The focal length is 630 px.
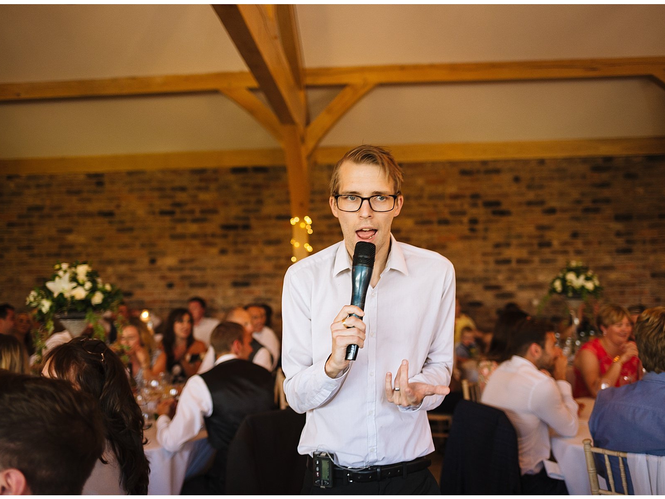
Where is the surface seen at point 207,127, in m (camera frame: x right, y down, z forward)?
(-1.53, -1.49, 7.80)

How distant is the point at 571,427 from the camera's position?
3.10 m

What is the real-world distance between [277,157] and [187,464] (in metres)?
5.15

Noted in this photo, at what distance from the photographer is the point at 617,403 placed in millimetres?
2565

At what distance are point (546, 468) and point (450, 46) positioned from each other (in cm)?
466

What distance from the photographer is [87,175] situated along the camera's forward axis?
8301 millimetres

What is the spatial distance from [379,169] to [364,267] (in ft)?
0.86

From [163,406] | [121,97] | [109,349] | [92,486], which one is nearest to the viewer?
[92,486]

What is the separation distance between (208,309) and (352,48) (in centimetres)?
368

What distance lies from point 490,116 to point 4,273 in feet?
21.3

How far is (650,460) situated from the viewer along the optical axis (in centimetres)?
234

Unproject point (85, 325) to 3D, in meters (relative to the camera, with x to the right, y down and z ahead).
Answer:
(-1.61, 0.50, 4.15)

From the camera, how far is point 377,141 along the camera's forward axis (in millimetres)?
7845

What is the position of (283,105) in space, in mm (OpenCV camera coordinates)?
(-442, -1310, 5792)

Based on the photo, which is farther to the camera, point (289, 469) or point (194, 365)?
point (194, 365)

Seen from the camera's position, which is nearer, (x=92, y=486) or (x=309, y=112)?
(x=92, y=486)

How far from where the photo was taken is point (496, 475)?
9.54ft

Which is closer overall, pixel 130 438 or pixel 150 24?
pixel 130 438

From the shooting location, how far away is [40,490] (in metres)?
1.28

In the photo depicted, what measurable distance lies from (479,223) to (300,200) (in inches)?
99.8

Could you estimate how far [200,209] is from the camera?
820 cm

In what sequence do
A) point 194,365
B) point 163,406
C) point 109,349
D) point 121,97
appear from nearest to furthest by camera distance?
point 109,349 → point 163,406 → point 194,365 → point 121,97

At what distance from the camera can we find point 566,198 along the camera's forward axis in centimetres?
788
